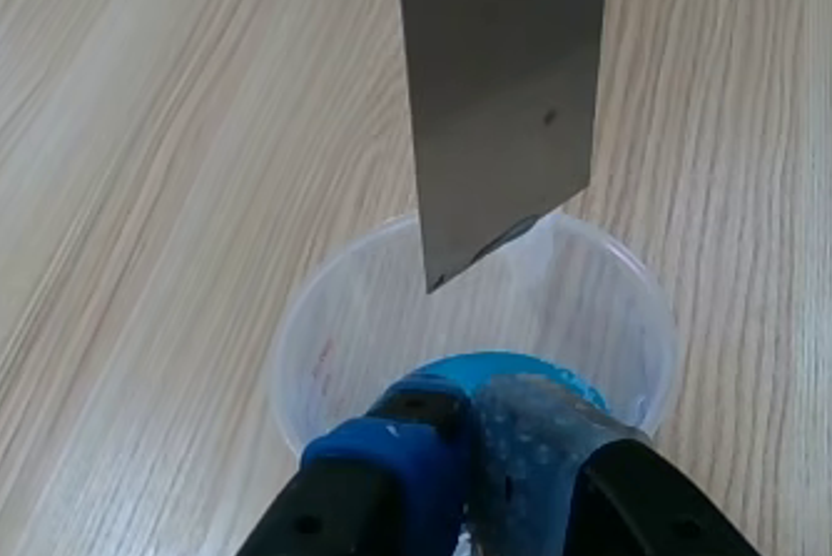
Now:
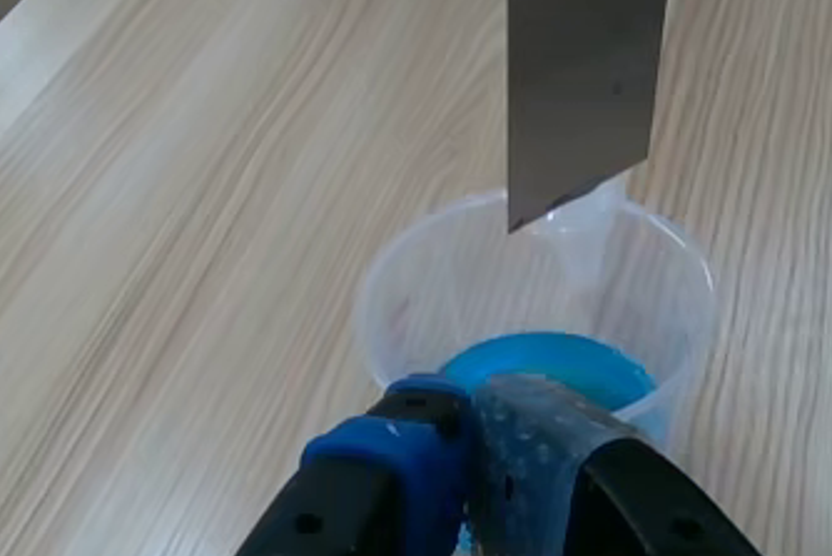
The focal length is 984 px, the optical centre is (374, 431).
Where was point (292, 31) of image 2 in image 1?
out of view
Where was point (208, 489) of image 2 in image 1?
[132, 539]
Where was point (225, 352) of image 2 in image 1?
[144, 375]
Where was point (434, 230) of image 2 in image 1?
[356, 261]
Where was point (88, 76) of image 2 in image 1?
out of view
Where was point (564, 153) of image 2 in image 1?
[493, 203]
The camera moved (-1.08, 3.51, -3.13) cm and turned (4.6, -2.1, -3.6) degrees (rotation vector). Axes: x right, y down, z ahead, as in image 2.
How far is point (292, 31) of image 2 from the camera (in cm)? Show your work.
Match in image 1: out of view, so can't triangulate
Depth by eye ≈ 55.2 cm
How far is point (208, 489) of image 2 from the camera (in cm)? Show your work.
Match in image 1: (132, 539)
Lens distortion: small
With the camera's turn undone = (132, 539) rotated by (-4.6, 2.1, 3.6) degrees = (159, 604)
Parallax in y = 604 − 489 = 115 px
Pixels from centre = 604 − 431 = 173 px
Depth = (focal length × move down − pixels from centre × move ahead) / parallax = (984 × 3.51 − 173 × (-3.13)) / 115 = (3453.84 − (-541.49)) / 115 = 3995.33 / 115 = 34.7 cm
